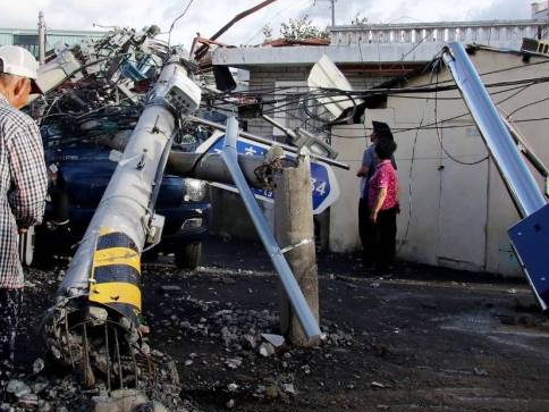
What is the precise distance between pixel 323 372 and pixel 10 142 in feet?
9.98

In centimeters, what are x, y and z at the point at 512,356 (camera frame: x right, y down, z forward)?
(189, 120, 569)

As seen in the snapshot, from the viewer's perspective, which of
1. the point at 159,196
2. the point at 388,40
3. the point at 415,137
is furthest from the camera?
the point at 388,40

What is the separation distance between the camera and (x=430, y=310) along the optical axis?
751cm

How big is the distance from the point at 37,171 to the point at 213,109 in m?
7.31

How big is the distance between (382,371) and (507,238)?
5496mm

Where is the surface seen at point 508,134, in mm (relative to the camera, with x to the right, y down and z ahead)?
(2280, -696, 6944)

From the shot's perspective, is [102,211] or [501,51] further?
[501,51]

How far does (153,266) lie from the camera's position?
386 inches

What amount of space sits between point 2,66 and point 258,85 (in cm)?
1281

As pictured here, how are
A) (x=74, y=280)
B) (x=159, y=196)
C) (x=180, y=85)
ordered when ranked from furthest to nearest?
(x=159, y=196)
(x=180, y=85)
(x=74, y=280)

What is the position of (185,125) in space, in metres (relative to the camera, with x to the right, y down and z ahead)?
(-1.01, -0.91, 7.98)

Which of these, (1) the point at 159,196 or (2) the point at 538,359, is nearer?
(2) the point at 538,359

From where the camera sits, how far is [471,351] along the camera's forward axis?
19.2 ft

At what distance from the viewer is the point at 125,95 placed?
9.78 meters

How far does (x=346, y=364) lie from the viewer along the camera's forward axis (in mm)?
5380

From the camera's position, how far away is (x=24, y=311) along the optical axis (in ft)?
21.8

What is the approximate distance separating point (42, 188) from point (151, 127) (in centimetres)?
381

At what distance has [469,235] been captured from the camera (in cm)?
1078

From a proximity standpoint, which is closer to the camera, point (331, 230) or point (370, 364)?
point (370, 364)

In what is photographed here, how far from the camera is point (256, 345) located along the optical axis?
5564mm

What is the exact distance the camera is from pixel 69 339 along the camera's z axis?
14.6ft

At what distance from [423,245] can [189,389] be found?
7563 millimetres
